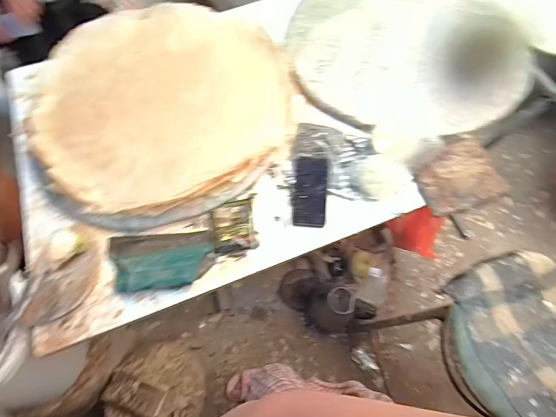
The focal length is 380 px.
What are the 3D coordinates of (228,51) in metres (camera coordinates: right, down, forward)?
(-0.129, -0.409, 0.985)

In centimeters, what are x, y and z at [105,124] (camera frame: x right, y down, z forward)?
(-40.8, -19.9, 89.2)

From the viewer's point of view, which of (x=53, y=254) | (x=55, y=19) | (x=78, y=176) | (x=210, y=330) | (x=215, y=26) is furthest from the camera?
(x=55, y=19)

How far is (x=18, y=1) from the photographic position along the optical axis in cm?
129.0

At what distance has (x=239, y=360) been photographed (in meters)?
1.305

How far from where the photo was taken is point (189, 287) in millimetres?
726

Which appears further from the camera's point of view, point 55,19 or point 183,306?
point 55,19

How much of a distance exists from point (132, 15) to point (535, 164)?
1.747 m

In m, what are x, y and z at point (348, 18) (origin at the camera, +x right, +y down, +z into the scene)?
(0.197, -0.530, 1.054)

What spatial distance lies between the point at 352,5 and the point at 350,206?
2.180 ft

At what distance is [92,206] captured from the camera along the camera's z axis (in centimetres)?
79.0

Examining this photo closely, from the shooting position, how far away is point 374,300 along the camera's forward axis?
1.348 metres

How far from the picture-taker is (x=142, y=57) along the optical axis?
100.2 centimetres

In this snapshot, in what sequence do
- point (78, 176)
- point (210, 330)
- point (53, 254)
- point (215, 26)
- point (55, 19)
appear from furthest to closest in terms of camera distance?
point (55, 19)
point (210, 330)
point (215, 26)
point (78, 176)
point (53, 254)

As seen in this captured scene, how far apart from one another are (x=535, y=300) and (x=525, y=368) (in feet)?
0.416

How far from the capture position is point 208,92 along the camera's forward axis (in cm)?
91.8

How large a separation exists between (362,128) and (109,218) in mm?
599

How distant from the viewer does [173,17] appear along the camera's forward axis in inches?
41.15

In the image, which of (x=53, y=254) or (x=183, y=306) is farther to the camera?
(x=183, y=306)

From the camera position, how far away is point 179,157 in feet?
2.789

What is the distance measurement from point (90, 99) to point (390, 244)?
1.080m

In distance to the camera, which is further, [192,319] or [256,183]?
[192,319]

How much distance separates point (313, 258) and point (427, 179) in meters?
0.693
